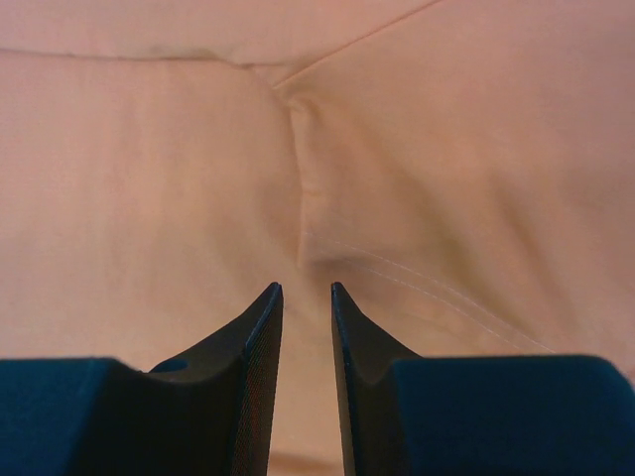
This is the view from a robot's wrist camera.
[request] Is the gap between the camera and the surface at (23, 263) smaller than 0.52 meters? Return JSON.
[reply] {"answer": true}
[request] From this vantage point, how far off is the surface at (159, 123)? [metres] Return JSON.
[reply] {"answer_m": 0.170}
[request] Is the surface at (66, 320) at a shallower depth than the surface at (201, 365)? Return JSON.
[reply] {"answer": false}
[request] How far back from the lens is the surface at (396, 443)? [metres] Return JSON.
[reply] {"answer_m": 0.041}
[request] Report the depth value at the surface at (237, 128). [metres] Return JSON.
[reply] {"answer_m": 0.163}
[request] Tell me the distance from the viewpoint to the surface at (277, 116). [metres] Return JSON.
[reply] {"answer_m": 0.157}
